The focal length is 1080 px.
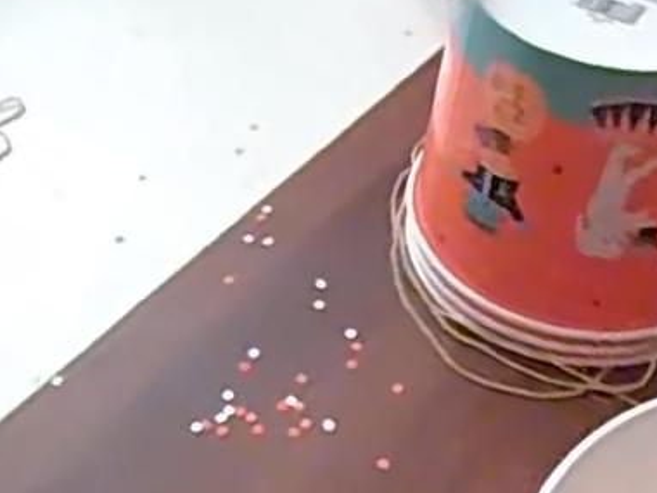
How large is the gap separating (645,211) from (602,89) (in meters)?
0.061

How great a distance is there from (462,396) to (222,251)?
152 millimetres

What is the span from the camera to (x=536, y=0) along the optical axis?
1.438ft

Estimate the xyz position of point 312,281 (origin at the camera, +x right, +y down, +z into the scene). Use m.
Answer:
(-0.009, 0.017, 0.538)

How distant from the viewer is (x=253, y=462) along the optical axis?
0.468 meters

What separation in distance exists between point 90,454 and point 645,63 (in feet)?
0.924

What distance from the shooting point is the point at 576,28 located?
0.423 metres

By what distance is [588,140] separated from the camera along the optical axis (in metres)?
0.417

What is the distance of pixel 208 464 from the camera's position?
1.534 ft

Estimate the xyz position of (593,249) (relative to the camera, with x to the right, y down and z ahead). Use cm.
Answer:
(11.0, 0.2, 44.9)

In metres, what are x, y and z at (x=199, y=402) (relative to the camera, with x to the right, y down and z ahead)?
(-0.059, 0.071, 0.487)

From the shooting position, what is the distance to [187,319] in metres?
0.525

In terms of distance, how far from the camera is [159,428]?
478 mm

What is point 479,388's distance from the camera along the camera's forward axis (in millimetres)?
482

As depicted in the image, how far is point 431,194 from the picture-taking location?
505mm
